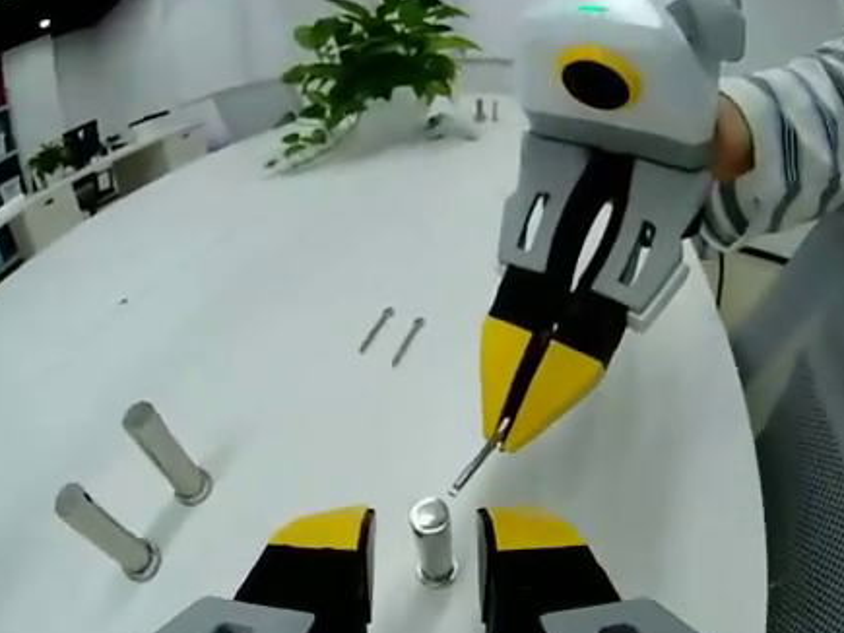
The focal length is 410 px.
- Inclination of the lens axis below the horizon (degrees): 36 deg
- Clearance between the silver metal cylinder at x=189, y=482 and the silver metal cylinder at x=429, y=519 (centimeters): 12.1 cm
